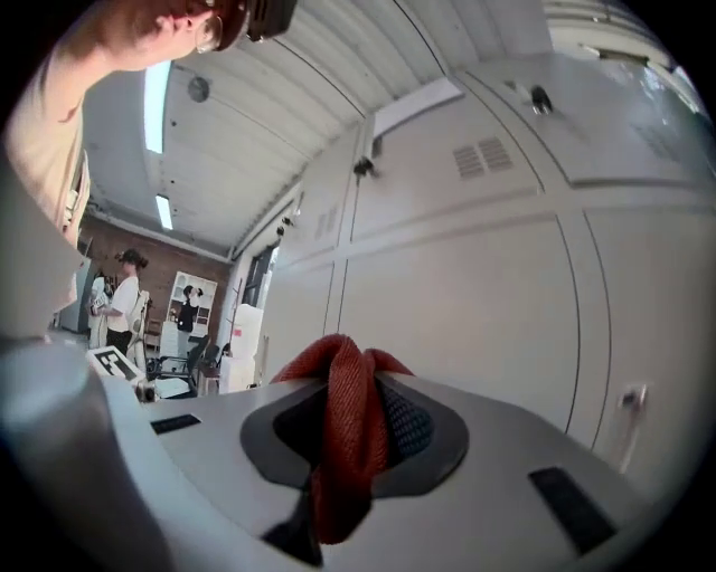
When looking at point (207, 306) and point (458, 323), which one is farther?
point (207, 306)

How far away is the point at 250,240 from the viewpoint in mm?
3012

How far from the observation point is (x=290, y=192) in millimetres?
1794

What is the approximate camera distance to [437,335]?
15.0 cm

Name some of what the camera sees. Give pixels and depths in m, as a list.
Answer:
- door (470, 314): 0.136 m
- cloth (352, 430): 0.067 m

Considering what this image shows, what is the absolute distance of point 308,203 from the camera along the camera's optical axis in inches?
17.32

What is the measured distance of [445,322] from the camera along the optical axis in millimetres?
149

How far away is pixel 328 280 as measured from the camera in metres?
0.28

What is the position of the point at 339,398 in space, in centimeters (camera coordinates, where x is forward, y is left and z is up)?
(7.6, 1.0, -5.6)

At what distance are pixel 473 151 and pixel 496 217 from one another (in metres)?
0.11

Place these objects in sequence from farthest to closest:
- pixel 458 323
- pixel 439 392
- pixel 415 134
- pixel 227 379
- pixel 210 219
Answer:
pixel 210 219 → pixel 227 379 → pixel 415 134 → pixel 458 323 → pixel 439 392

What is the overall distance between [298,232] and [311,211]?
6.6 centimetres

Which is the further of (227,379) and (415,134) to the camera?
(227,379)

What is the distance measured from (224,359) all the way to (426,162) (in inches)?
72.07

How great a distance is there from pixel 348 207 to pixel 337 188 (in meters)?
0.10

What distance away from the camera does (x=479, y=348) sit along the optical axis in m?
0.12

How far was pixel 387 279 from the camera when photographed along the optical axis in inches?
8.06

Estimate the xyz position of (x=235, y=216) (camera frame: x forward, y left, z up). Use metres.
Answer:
(2.497, 2.214, 1.259)
